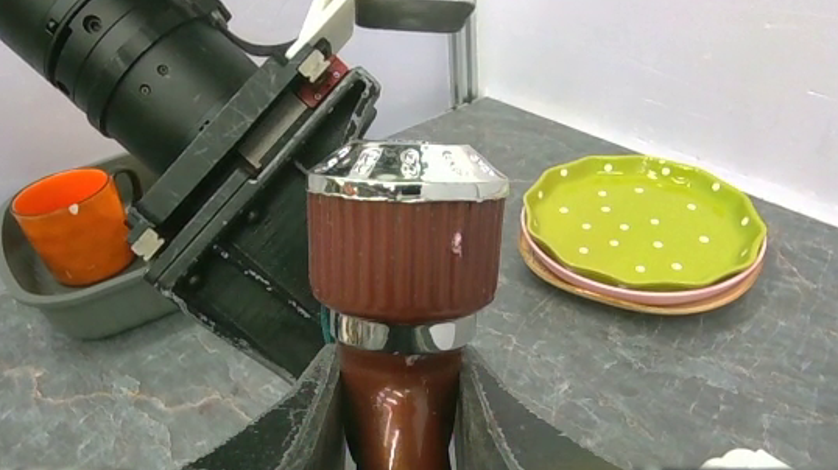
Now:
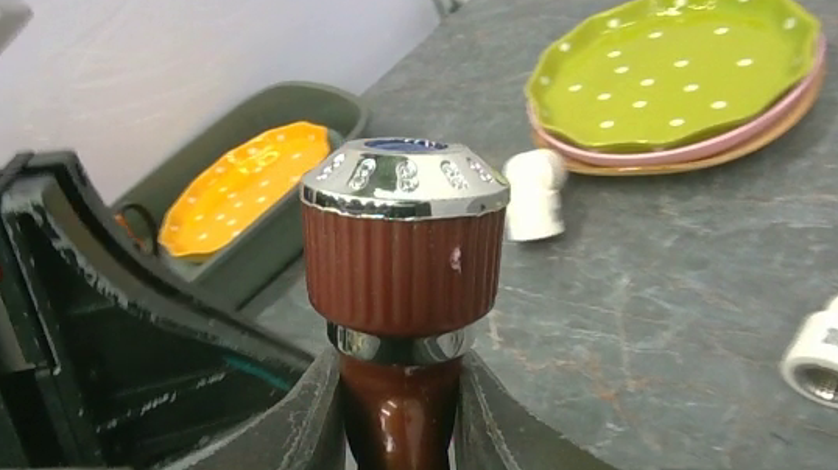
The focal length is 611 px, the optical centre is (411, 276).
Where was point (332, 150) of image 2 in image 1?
hidden
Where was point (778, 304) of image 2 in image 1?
[683, 443]
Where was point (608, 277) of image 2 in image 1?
[551, 379]
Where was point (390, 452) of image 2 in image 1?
moved
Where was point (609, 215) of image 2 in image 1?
[564, 327]
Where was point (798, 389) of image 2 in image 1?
out of view
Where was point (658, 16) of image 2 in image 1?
[643, 175]
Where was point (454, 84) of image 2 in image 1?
hidden
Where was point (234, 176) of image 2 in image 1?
hidden
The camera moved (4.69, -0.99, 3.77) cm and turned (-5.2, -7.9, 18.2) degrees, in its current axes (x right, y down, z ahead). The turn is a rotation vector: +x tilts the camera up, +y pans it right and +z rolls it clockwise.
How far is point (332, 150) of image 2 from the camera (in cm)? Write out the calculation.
Match in image 1: hidden, so can't triangulate
Estimated depth ≈ 58.6 cm
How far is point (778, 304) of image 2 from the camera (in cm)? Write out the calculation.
Match in image 1: (683, 443)
Lens distortion: small
Corrected for the turn = (683, 443) rotated by (5.2, 7.9, -18.2) degrees = (819, 284)
Disparity in x = 819 − 778 = 41 px
Pixels from centre = 819 − 411 = 408 px
Depth = (focal length × move right − pixels from centre × move ahead) / disparity = (611 × 4.69 − 408 × 3.77) / 41 = (2865.59 − 1538.16) / 41 = 1327.43 / 41 = 32.4 cm
